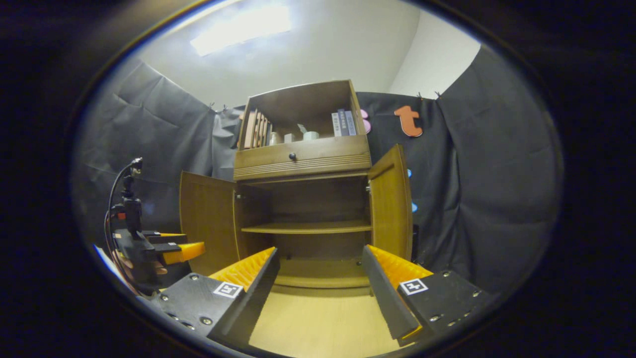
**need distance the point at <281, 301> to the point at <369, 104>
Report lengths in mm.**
roughly 1451 millimetres

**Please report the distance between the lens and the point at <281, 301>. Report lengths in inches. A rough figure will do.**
roughly 19 inches

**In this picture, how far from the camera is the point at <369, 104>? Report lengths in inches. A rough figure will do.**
roughly 40 inches

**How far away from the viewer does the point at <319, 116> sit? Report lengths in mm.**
roughly 1024 millimetres

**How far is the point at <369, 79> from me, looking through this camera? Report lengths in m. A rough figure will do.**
roughly 1.85 metres

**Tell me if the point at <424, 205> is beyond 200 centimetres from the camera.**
no

